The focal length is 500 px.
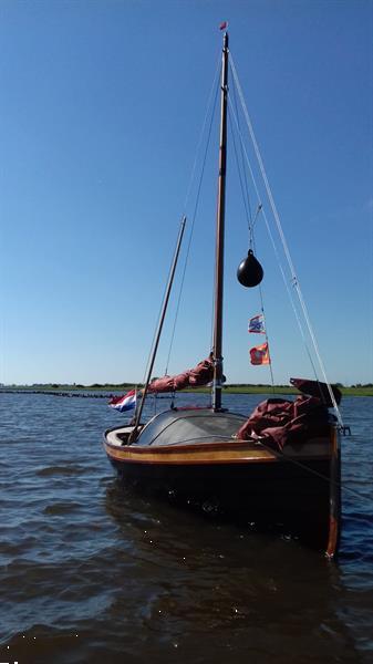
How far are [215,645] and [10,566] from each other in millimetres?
3538

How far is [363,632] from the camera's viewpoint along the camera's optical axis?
5496 millimetres

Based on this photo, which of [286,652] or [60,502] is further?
[60,502]

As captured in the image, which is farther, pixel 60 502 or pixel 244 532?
pixel 60 502

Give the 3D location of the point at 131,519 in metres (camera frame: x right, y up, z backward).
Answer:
(-1.10, -3.72, -9.98)

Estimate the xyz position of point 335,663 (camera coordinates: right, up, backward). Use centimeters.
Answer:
(145, -322, -488)

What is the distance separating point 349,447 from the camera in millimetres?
21734

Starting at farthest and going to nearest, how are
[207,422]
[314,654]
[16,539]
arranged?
[207,422] → [16,539] → [314,654]

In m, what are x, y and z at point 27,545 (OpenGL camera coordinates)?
(-2.61, -3.49, -8.25)

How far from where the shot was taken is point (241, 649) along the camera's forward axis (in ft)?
16.8

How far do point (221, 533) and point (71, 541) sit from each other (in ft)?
8.50

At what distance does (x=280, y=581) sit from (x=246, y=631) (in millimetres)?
1503

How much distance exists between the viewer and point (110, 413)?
161 feet

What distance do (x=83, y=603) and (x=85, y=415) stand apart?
3923 centimetres

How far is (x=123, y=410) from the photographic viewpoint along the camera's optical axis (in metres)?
16.4

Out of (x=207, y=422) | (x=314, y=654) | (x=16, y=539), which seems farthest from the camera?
(x=207, y=422)

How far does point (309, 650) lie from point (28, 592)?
350cm

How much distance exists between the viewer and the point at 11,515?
998 centimetres

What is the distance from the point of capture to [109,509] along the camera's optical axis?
10773 millimetres

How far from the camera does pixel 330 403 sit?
8523 mm

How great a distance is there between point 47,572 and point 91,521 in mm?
2831

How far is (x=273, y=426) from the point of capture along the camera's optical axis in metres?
8.38
